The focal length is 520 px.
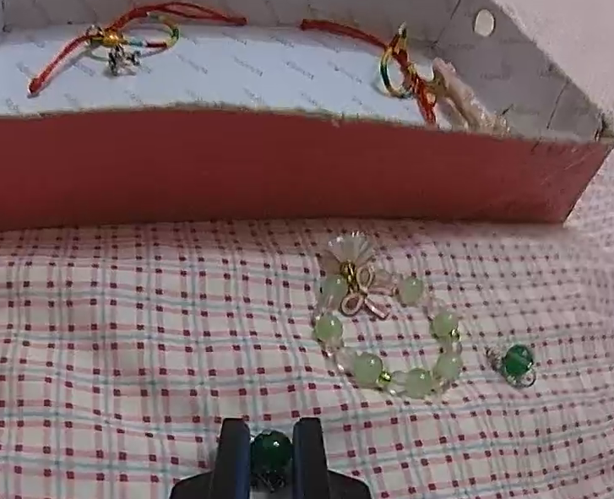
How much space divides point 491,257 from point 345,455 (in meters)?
0.10

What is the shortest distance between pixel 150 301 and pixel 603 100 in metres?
0.35

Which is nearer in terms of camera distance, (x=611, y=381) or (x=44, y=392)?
(x=44, y=392)

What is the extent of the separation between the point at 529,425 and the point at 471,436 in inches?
0.94

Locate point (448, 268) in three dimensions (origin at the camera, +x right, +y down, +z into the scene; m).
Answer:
(0.050, 0.006, 0.178)

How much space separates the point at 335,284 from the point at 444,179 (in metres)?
0.06

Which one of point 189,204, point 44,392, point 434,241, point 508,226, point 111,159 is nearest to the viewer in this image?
point 44,392

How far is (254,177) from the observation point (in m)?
0.16

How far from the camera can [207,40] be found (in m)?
0.26

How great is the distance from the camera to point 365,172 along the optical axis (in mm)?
166

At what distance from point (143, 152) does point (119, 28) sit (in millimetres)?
148

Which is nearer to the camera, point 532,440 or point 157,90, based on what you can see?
point 532,440

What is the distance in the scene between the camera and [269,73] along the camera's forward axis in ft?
0.80

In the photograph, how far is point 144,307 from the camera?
0.14 metres

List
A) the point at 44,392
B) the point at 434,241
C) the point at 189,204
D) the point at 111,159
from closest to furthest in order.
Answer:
the point at 44,392
the point at 111,159
the point at 189,204
the point at 434,241

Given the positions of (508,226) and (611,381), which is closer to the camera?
(611,381)

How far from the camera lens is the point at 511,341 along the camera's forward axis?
164mm

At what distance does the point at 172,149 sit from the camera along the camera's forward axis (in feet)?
0.46

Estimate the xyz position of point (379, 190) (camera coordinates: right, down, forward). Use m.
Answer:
(0.024, -0.020, 0.174)

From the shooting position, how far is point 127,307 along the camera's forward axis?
136 millimetres

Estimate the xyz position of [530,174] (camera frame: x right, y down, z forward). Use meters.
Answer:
(0.088, -0.031, 0.190)

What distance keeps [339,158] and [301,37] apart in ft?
0.52

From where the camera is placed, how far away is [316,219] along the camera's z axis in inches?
6.96
